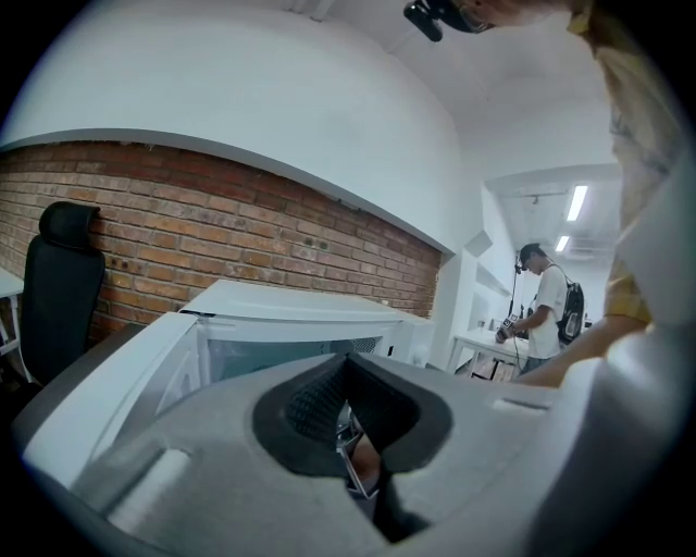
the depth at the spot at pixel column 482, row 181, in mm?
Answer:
1081 mm
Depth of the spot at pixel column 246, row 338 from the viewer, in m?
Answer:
0.172 m
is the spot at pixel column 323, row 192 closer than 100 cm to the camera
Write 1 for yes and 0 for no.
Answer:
1
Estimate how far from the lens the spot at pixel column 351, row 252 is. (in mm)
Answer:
840 mm
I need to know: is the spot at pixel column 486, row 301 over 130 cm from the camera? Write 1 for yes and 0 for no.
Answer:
1
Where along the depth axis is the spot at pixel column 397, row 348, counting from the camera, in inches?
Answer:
12.6 in
